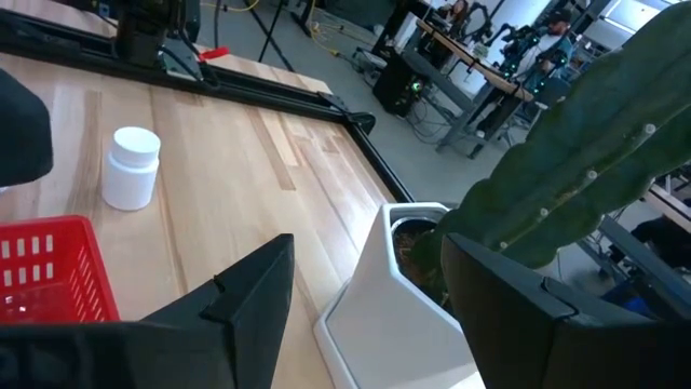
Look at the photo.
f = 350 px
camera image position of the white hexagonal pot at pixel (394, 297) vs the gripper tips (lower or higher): lower
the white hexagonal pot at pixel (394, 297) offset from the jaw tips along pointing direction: 9.7 centimetres
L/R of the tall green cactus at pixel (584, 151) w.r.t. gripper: right
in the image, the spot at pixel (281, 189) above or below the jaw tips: above
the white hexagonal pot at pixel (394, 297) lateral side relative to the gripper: right
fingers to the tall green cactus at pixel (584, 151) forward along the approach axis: 8.9 centimetres
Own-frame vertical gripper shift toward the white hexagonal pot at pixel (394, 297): down
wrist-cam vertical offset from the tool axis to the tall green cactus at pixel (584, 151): 1.0 centimetres up
